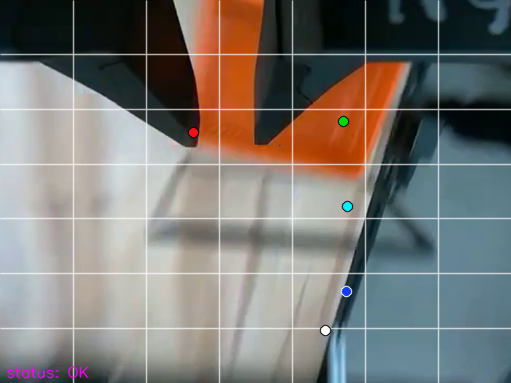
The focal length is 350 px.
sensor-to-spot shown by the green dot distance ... 0.34 meters
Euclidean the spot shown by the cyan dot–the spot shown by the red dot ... 0.36 meters
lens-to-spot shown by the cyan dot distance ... 0.43 meters
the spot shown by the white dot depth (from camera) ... 0.50 meters
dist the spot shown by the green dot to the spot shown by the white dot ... 0.32 meters
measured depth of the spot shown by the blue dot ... 0.48 meters
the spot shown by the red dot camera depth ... 0.10 meters
